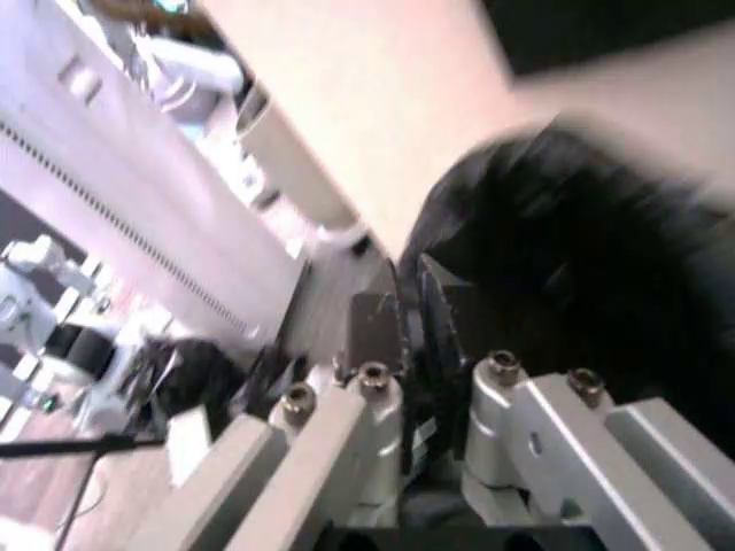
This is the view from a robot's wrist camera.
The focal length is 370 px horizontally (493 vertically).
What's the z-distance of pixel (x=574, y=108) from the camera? 18.7 in, roughly.
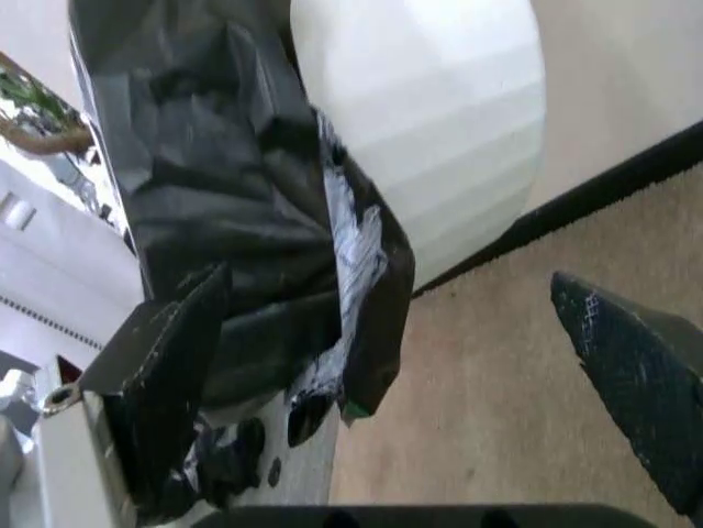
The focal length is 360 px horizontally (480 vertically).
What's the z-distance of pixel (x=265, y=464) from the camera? 43.2 in, roughly.
